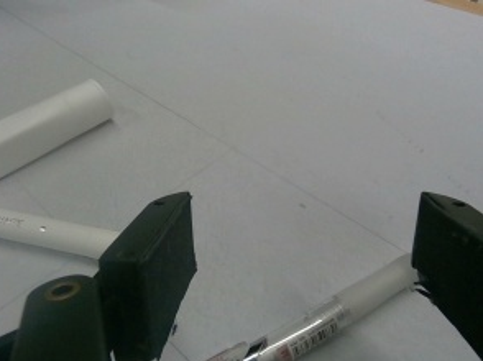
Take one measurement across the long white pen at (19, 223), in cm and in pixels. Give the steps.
Real size ~ 1.2 cm
Endpoints: (16, 242), (22, 213)
Apparent size = sqrt((22 - 16)**2 + (242 - 213)**2) = 30 px
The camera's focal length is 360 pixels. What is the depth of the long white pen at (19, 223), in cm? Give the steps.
Distance = focal length * real size / apparent size = 360 * 1.2 / 30 = 14.4 cm
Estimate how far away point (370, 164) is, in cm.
19.7
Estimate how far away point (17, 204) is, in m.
0.172
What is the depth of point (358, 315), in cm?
13.1
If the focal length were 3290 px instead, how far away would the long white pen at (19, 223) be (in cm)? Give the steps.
Distance = focal length * real size / apparent size = 3290 * 1.2 / 30 = 131.6 cm
